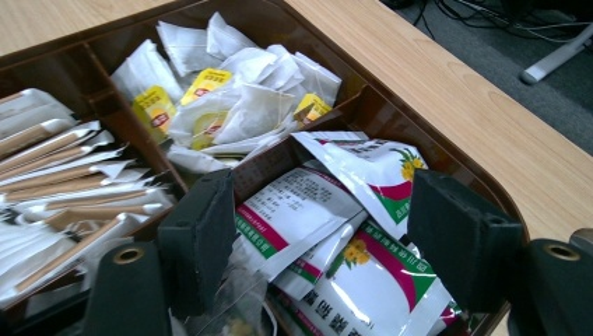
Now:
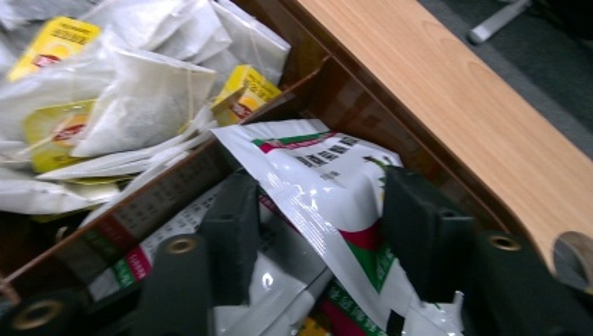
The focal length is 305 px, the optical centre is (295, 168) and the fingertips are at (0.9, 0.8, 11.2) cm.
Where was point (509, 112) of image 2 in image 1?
[527, 130]
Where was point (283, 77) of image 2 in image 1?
[336, 102]
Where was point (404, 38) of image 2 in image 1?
[432, 76]
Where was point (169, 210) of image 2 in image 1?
[262, 182]
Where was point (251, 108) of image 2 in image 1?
[314, 120]
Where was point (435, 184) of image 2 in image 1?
[448, 171]
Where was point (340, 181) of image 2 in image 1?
[371, 160]
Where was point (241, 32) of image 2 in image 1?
[309, 73]
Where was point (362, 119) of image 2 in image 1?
[394, 128]
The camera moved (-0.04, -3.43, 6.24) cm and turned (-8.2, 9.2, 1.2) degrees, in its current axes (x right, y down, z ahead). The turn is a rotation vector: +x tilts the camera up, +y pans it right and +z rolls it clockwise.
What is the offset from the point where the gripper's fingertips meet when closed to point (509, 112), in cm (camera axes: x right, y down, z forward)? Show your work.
In image 1: (527, 130)
Lens distortion: small
With the camera's turn undone = (527, 130) rotated by (8.2, -9.2, -1.2) degrees = (461, 87)
Shift in x = 461 - 509 = -48 px
Pixels from centre = 461 - 295 = 166 px
Depth = (focal length * move right - pixels from centre * move ahead) / shift = (305 * (-0.04) - 166 * 6.24) / (-48) = (-12.2 - 1035.84) / (-48) = -1048.04 / (-48) = 21.8 cm
Right of the camera: about 15.5 cm
Down from the camera: about -4.1 cm
Offset = (right, down, depth) - fingertips = (15.5, -4.1, 21.8) - (0.9, 0.8, 11.2) = (14.6, -4.9, 10.6) cm
Would the fingertips close on that exact spot? no
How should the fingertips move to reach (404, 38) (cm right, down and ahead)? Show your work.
In image 1: (432, 76)
Lens distortion: small
With the camera's turn undone = (432, 76) rotated by (8.2, -9.2, -1.2) degrees = (380, 30)
Shift in x = 380 - 404 = -24 px
Pixels from centre = 380 - 295 = 85 px
Depth = (focal length * move right - pixels from centre * move ahead) / shift = (305 * (-0.04) - 85 * 6.24) / (-24) = (-12.2 - 530.4) / (-24) = -542.6 / (-24) = 22.6 cm
Right of the camera: about 8.2 cm
Down from the camera: about -9.8 cm
Offset = (right, down, depth) - fingertips = (8.2, -9.8, 22.6) - (0.9, 0.8, 11.2) = (7.3, -10.6, 11.4) cm
Would the fingertips close on that exact spot? no
